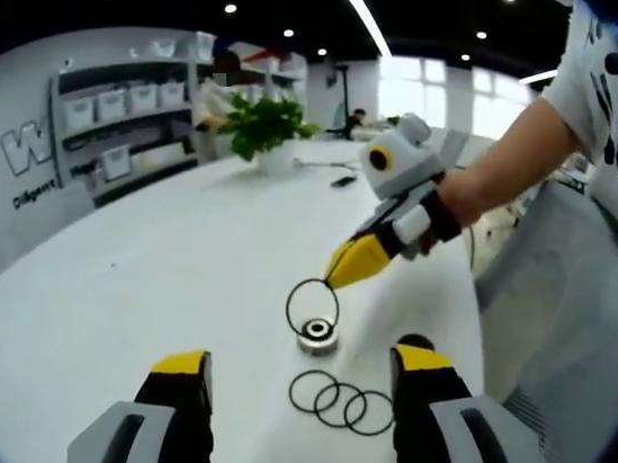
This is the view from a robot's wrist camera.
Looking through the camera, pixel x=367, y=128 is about 381 cm away.
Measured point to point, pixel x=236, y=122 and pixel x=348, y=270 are 74 cm apart.
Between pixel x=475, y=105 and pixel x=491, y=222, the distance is 308 cm.
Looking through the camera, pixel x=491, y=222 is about 212 cm away.
